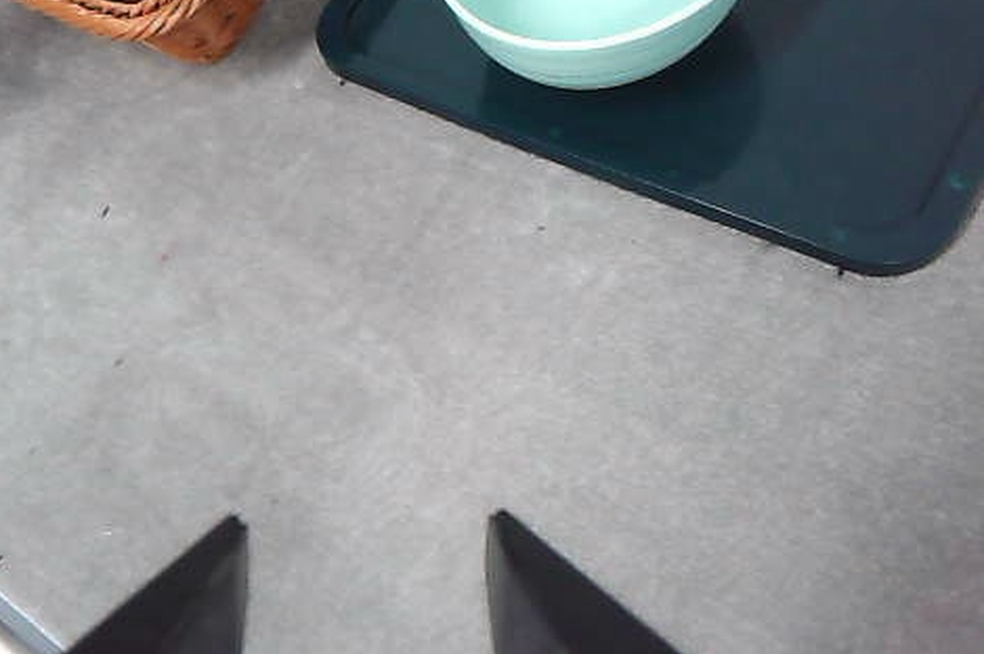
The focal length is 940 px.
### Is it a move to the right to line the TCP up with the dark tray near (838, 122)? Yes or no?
yes

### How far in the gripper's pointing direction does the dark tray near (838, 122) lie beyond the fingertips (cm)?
23.7 cm

